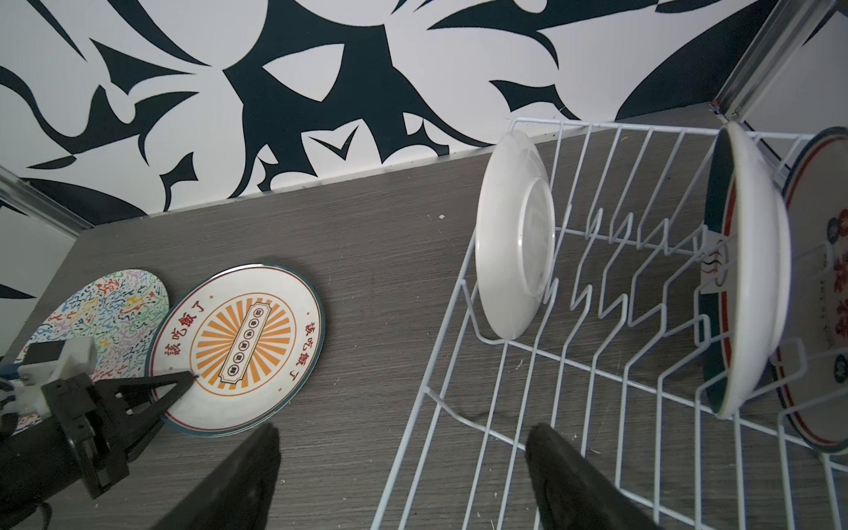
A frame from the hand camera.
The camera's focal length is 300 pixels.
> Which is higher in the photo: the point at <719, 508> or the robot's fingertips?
The robot's fingertips.
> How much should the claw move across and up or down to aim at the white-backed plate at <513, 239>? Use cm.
Right 8.7 centimeters; up 0.3 centimeters.
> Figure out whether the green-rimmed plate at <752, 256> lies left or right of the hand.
Right.
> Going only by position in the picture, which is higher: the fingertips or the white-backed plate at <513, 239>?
The white-backed plate at <513, 239>.
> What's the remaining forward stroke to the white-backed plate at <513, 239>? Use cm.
Around 15.4 centimeters.
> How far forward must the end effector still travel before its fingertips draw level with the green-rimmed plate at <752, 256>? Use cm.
Around 7.5 centimeters.
